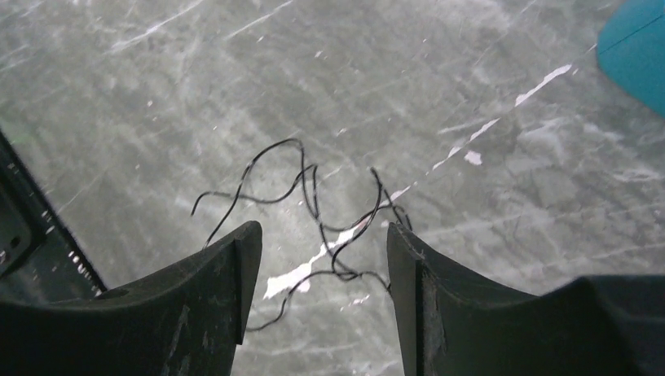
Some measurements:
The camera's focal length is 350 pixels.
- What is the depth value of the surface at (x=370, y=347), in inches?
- I'd say 8 in.
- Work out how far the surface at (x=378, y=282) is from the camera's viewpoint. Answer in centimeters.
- 21 cm from the camera.
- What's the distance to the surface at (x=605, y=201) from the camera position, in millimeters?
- It's 173 mm away.
